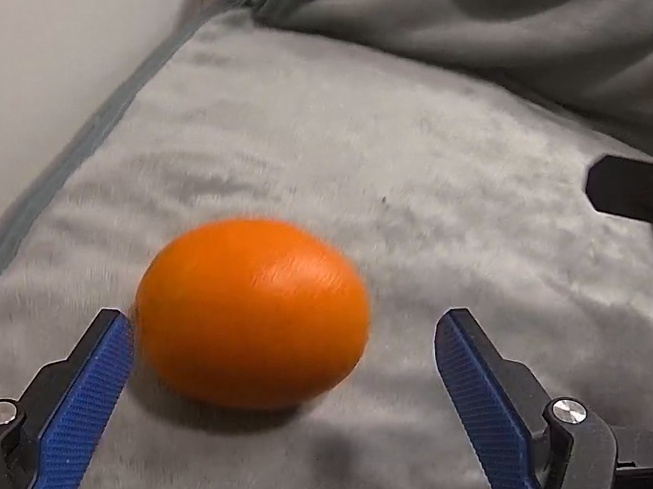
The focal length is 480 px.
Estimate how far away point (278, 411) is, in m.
0.15
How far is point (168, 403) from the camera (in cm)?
14.6
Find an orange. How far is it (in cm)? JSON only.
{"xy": [248, 311], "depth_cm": 12.6}
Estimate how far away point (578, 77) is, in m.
0.39
